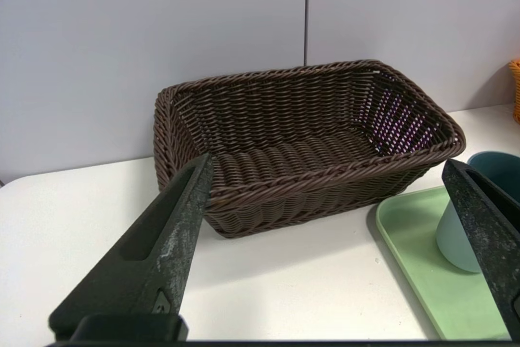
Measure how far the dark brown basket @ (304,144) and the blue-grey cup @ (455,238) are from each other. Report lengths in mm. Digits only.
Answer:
227
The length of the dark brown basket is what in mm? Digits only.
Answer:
295
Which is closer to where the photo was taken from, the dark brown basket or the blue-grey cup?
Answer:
blue-grey cup
